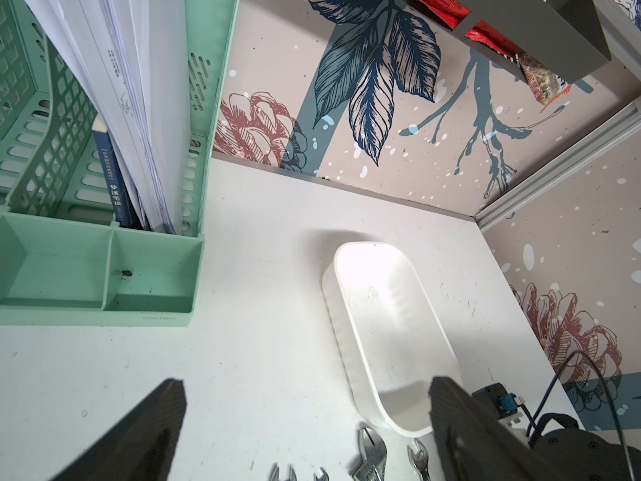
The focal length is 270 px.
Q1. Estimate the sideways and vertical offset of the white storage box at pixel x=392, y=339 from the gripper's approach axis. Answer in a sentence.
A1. Shift 13.8 centimeters to the right and 25.7 centimeters down.

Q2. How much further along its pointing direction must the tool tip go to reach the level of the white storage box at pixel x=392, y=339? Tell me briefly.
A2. Around 26.1 centimeters forward.

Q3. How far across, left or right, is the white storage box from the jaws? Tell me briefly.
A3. Best guess: 13.8 centimeters to the right.

